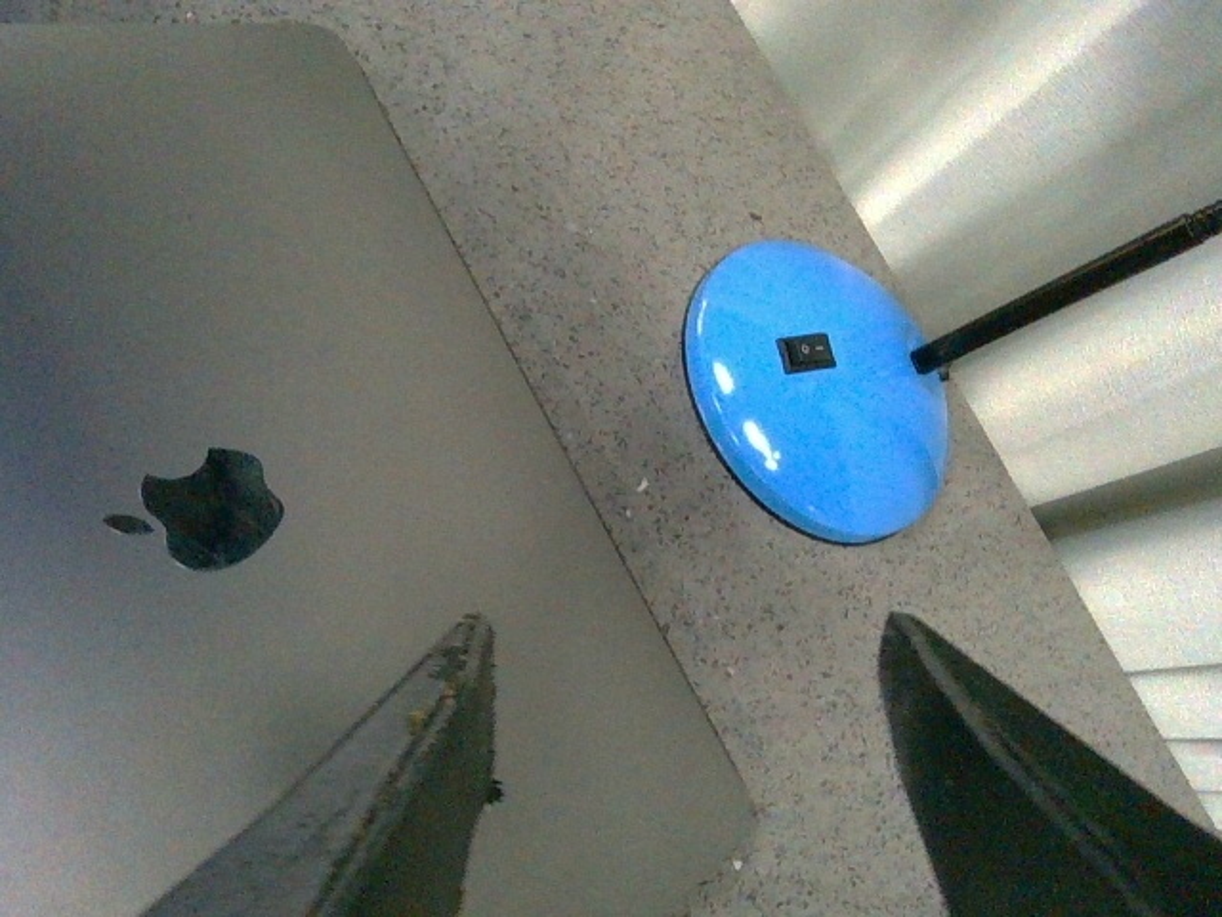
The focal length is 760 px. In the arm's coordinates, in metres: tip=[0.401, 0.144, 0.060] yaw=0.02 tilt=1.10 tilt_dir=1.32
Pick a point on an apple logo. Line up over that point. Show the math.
Apple logo: at (218, 514)
Spot straight below the gripper: (412, 755)
Error right in the picture ≈ -0.060 m
Error up in the picture ≈ 0.053 m
Picture right, in the arm's axes = (cos(yaw), sin(yaw)) = (cos(0.02), sin(0.02)) = (1.000, 0.020)
Picture up, in the arm's axes = (-sin(yaw), cos(yaw)) = (-0.020, 1.000)
Move = error right × picture right + error up × picture up = -0.060 × (1.000, 0.020) + 0.053 × (-0.020, 1.000) = (-0.061, 0.052) m
Goal = tip + move = (0.401, 0.144) + (-0.061, 0.052) = (0.340, 0.196) m
Length of the move = √((-0.061)² + 0.052²) = 0.080 m
Lined up before moving (within 0.02 m)? 0.080 ≥ 0.02, so no
